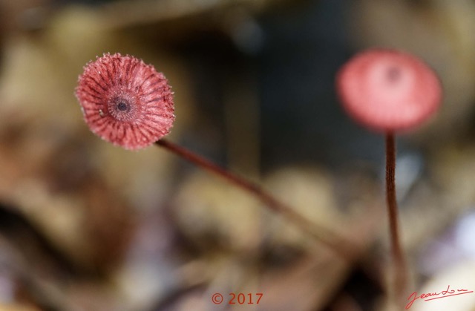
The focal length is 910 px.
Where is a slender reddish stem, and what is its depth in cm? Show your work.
Position in the image: (268, 201)
Opposite edges: (162, 139), (357, 253)
Span in the image = √((357 − 162)² + (253 − 139)²) = 226 px
Physical span ≈ 2.2 cm
Distance from the camera = focal length × physical span / span in the image = 910 × 2.2 / 226 = 8.9 cm
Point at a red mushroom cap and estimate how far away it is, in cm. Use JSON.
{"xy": [388, 90], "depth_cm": 8.1}
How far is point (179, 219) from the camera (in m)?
0.10
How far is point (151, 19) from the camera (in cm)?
10.8
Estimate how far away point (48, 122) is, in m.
0.10
